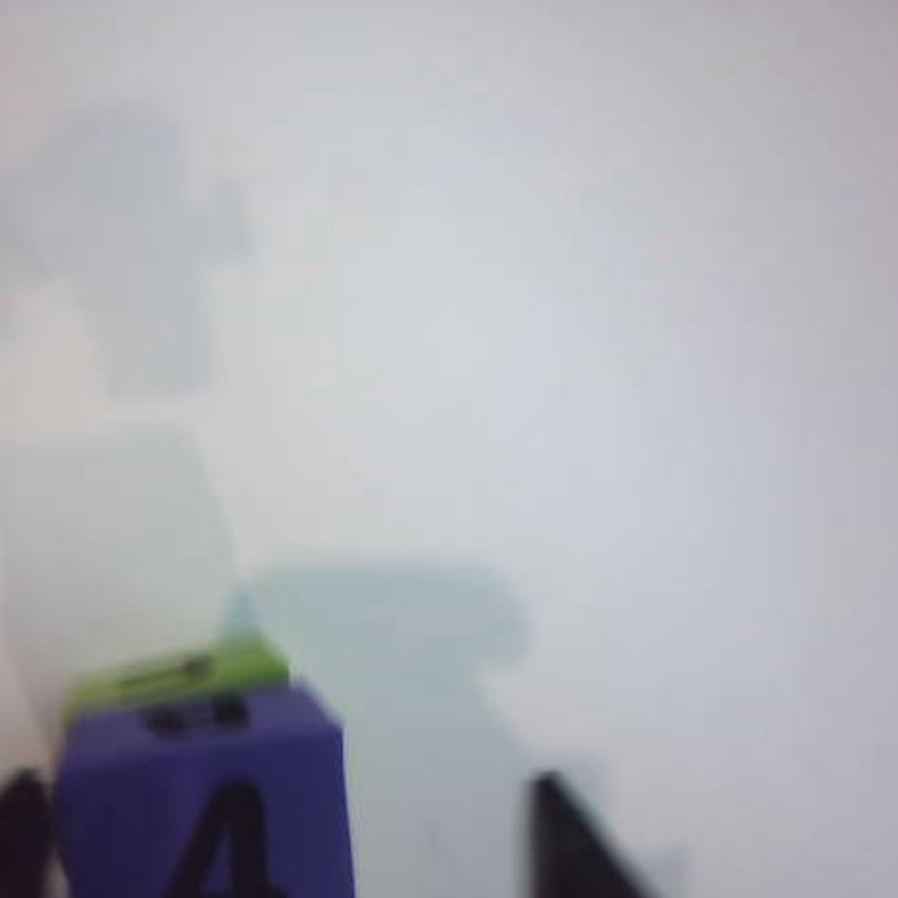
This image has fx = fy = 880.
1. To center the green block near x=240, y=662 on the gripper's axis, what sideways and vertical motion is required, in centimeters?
The sideways and vertical offset from the gripper's axis to the green block near x=240, y=662 is 2.6 cm left and 7.2 cm down.
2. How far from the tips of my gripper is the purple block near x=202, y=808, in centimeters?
Distance from the claw tips to the purple block near x=202, y=808 is estimated at 5.7 cm.
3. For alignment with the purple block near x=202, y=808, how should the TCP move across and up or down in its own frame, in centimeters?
The in-plane displacement from the gripper axis to the purple block near x=202, y=808 amounts to 2.0 cm left and 4.3 cm down.
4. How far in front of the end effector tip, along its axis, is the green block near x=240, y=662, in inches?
Along the tool axis, the green block near x=240, y=662 sits beyond the tool tip by 3.7 in.
